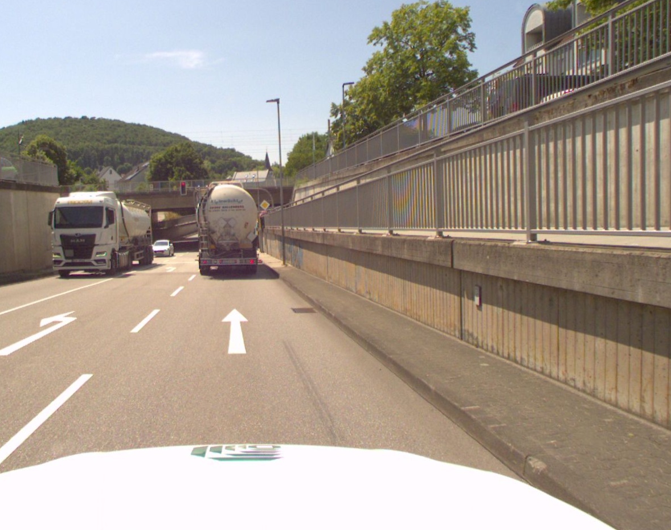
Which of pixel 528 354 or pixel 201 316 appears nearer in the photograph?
pixel 528 354

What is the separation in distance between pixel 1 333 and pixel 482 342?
7414 mm

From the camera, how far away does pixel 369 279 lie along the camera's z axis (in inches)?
477

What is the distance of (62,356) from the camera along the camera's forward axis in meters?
6.84

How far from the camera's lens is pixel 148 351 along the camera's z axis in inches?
290

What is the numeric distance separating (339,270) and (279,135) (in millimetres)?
13580

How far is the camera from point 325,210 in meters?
17.4

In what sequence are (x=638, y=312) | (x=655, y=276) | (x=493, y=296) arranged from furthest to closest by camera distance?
(x=493, y=296)
(x=638, y=312)
(x=655, y=276)

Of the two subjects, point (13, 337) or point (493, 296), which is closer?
point (493, 296)

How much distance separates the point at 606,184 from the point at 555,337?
1442 mm

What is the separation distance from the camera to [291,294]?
15129mm

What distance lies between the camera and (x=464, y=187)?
24.2ft

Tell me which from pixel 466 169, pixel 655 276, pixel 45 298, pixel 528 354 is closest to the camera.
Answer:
pixel 655 276

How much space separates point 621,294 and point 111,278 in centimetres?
2042

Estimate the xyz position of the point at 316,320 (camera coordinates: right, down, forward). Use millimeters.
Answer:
(-436, 990, 10339)

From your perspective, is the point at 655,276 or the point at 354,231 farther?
the point at 354,231

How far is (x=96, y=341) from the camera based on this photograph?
7.94m

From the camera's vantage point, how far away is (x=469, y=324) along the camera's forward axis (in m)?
7.33

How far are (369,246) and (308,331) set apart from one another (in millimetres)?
2978

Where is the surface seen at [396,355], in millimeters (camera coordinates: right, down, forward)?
(630, 1023, 6721)

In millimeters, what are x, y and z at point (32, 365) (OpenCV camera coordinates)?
(-3733, 1232, 6282)

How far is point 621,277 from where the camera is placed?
444 cm

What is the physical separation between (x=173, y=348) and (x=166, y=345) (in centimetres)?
31
